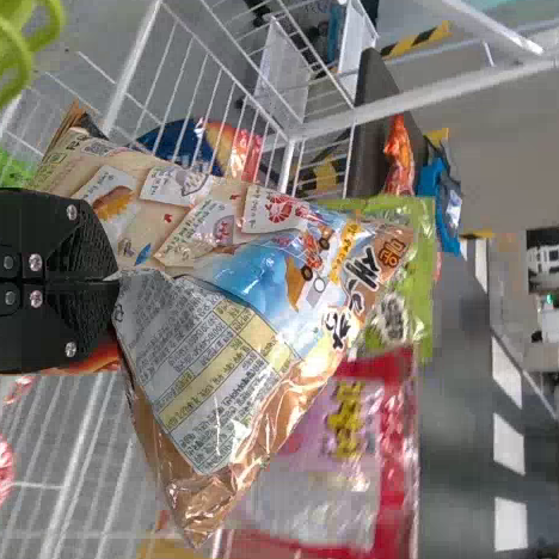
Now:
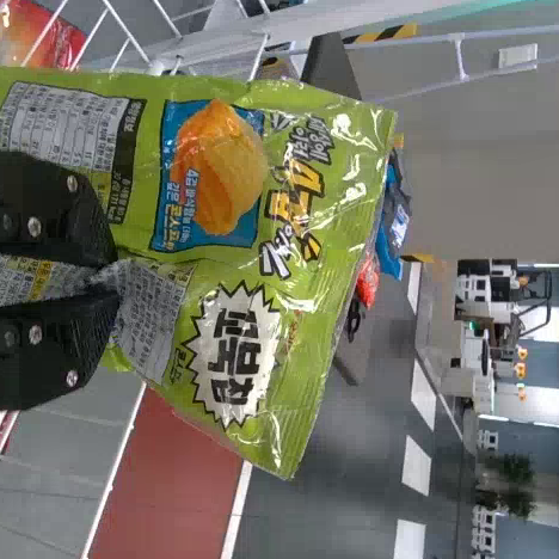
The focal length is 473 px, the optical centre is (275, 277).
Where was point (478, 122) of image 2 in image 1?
[515, 107]
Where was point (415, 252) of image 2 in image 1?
[475, 230]
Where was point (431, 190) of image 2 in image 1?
[481, 173]
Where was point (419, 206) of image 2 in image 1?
[472, 188]
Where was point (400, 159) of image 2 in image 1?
[447, 149]
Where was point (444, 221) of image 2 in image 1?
[498, 199]
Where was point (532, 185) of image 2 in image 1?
out of view
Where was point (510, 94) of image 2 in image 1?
[541, 78]
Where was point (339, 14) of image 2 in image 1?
[390, 104]
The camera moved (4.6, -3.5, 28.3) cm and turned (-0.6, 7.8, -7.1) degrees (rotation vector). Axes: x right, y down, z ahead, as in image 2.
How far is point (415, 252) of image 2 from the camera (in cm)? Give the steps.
Match in image 1: (475, 230)
Lens distortion: small
Without the rotation = (475, 230) rotated by (0.6, -7.8, 7.1) degrees = (407, 247)
Disparity in x = 407 − 415 = -8 px, too small to triangulate
Depth ≈ 213.4 cm
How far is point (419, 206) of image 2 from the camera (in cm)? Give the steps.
Match in image 1: (472, 188)
Lens distortion: small
Without the rotation = (472, 188) rotated by (0.6, -7.8, 7.1) degrees = (410, 207)
Disparity in x = 410 − 419 = -9 px, too small to triangulate
Depth ≈ 192.3 cm
